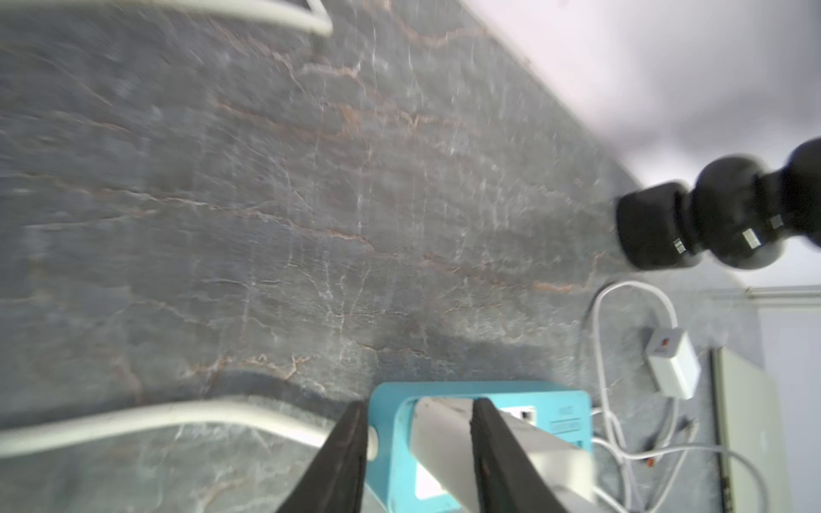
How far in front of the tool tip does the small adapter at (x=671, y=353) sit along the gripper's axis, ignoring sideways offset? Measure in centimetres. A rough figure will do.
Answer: 16 centimetres more.
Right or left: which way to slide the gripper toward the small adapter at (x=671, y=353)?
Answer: My answer: right.
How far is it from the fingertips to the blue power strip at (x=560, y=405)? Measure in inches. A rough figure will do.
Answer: I estimate 5 inches.
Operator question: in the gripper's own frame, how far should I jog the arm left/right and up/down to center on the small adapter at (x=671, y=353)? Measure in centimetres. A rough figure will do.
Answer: In the end effector's frame, pointing the fingers straight at the small adapter at (x=671, y=353) calls for a shift of 27 centimetres to the right and 14 centimetres down.
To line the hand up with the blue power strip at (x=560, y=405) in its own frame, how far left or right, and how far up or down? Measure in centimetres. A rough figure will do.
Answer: Move 9 centimetres to the right and 8 centimetres down.
